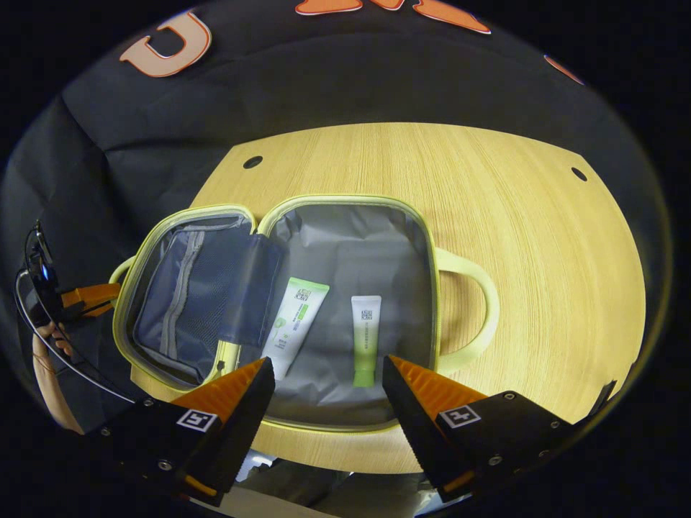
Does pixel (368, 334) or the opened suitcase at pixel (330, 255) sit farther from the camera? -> Looking at pixel (368, 334) and the opened suitcase at pixel (330, 255), the one further back is the opened suitcase at pixel (330, 255).
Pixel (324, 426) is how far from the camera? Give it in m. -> The distance between the lens and pixel (324, 426) is 0.156 m.
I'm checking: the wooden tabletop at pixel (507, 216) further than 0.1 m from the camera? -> yes
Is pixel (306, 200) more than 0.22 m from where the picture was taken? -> yes
